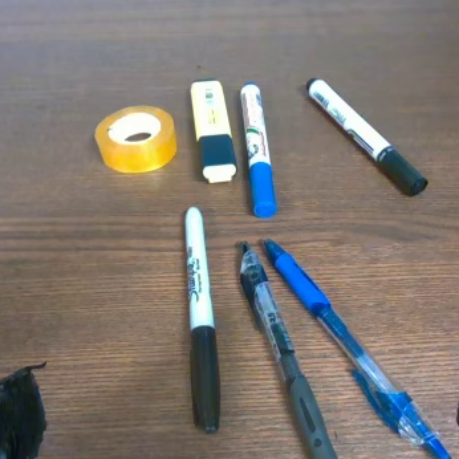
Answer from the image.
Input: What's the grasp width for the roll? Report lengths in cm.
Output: 5.3 centimeters
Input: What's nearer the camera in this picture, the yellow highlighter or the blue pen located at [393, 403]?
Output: the blue pen
